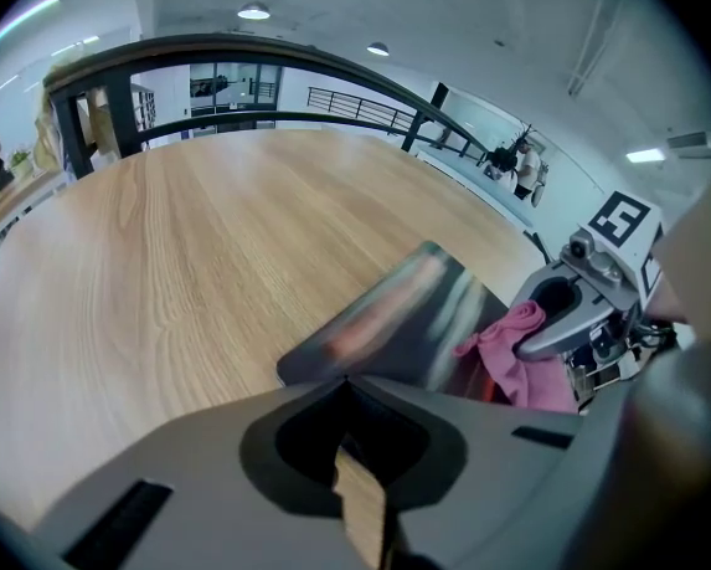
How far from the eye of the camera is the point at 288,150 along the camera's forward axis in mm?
310

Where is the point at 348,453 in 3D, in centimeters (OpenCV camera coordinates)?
(-0.3, 9.4, 8.3)

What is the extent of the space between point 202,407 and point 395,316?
0.145 metres

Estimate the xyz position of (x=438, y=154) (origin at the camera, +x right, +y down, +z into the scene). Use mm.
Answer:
(638, -973, 1181)

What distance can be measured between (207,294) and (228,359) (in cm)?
5.1

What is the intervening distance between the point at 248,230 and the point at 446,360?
209mm

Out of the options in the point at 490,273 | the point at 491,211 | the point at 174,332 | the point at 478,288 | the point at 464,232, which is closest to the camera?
the point at 174,332

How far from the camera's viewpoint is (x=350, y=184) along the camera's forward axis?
10.98 inches

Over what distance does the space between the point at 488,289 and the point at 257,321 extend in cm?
26.4

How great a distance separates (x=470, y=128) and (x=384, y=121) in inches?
89.53

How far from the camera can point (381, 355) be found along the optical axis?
0.414 ft

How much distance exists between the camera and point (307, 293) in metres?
0.138

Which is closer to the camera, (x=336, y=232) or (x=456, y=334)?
(x=456, y=334)

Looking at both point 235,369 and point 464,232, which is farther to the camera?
point 464,232

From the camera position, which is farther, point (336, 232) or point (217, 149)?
point (217, 149)

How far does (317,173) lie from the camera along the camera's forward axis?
0.272 meters

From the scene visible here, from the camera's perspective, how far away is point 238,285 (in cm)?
12.3

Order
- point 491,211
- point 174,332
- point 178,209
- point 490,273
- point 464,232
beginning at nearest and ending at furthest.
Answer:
1. point 174,332
2. point 178,209
3. point 490,273
4. point 464,232
5. point 491,211

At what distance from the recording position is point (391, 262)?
7.48 inches

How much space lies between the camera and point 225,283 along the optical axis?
0.392 feet

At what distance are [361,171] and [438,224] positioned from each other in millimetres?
178

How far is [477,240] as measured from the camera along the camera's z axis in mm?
307

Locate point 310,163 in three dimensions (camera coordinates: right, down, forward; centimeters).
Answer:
(-7.8, -22.0, 29.4)
